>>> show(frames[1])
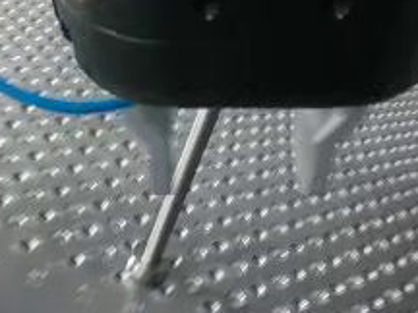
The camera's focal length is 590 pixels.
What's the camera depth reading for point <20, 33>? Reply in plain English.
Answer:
From the lens, point <20, 33> is about 0.400 metres away.
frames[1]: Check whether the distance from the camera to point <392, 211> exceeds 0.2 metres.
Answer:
Yep
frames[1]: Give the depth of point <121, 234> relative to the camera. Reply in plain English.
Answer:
The camera is separated from point <121, 234> by 0.266 metres.
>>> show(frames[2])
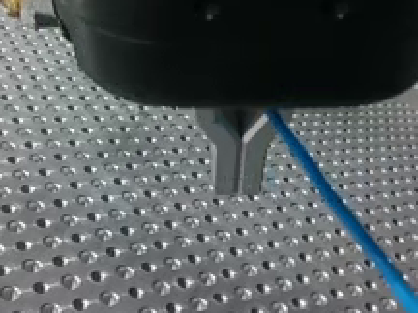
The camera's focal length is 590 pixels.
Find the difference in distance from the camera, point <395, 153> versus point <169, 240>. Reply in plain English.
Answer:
From the viewpoint, point <395, 153> is farther than point <169, 240> by approximately 0.191 metres.
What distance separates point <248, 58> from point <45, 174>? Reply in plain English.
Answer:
The segment joining point <248, 58> and point <45, 174> has a length of 0.283 metres.
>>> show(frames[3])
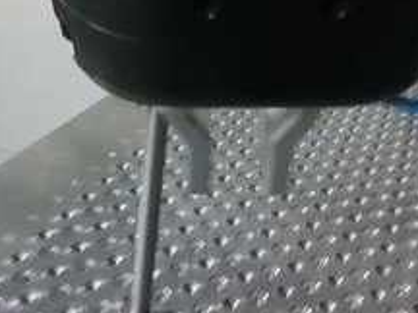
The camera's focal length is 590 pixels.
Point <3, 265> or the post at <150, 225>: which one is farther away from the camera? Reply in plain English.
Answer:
Between point <3, 265> and the post at <150, 225>, the greater distance from the camera belongs to point <3, 265>.
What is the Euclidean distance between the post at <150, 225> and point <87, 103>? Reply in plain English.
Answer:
The real-world distance between the post at <150, 225> and point <87, 103> is approximately 1.303 metres.
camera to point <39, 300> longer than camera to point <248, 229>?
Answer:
Nope
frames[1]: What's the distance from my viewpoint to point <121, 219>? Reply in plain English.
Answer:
The depth at point <121, 219> is 0.275 metres.
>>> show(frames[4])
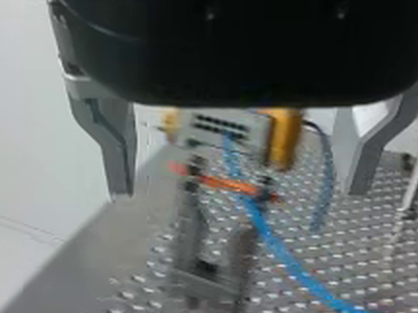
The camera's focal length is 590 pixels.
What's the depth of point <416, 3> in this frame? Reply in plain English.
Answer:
The camera sees point <416, 3> at a depth of 0.082 metres.
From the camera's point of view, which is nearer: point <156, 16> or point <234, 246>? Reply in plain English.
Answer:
Of point <234, 246> and point <156, 16>, the one nearer the lens is point <156, 16>.
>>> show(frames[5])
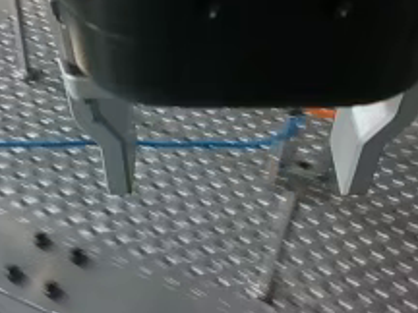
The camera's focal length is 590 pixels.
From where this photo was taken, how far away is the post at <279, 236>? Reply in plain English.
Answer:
Measured from the camera, the post at <279, 236> is 0.437 metres away.
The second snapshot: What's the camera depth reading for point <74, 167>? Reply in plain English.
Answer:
By my estimate, point <74, 167> is 0.359 metres from the camera.
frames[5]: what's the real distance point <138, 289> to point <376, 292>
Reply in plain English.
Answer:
Measured point to point, point <138, 289> and point <376, 292> are 0.163 metres apart.
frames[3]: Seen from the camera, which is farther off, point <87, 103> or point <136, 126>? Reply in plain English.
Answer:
Of the two, point <87, 103> and point <136, 126>, the farther is point <87, 103>.
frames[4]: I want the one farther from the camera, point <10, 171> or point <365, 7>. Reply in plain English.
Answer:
Seen from the camera, of point <10, 171> and point <365, 7> the further one is point <10, 171>.
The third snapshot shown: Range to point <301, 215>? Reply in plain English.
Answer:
The camera sees point <301, 215> at a depth of 0.339 metres.
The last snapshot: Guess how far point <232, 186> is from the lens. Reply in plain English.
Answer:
Relative to the camera, point <232, 186> sits at a depth of 0.469 metres.
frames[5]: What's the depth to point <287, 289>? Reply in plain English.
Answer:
The camera sees point <287, 289> at a depth of 0.406 metres.
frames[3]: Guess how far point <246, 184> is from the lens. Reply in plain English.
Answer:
By my estimate, point <246, 184> is 0.362 metres from the camera.
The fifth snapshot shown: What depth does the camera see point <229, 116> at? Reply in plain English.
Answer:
The distance between the lens and point <229, 116> is 0.525 metres.
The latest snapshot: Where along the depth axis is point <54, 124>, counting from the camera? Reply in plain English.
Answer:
The depth of point <54, 124> is 0.501 metres.
